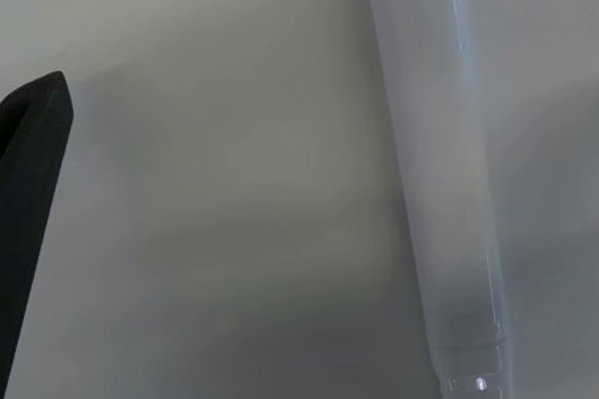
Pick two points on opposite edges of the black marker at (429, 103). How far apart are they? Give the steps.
Real size ~ 1.7 cm
Edge pixels: (389, 110), (479, 96)
Apparent size = sqrt((479 - 389)**2 + (110 - 96)**2) = 91 px
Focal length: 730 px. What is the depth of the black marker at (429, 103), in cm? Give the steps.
Depth = focal length * real size / apparent size = 730 * 1.7 / 91 = 13.6 cm
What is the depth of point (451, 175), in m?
0.137
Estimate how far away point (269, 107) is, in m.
0.145
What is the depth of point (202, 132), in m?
0.147
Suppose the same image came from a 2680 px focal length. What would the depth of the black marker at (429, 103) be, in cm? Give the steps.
Depth = focal length * real size / apparent size = 2680 * 1.7 / 91 = 50.1 cm
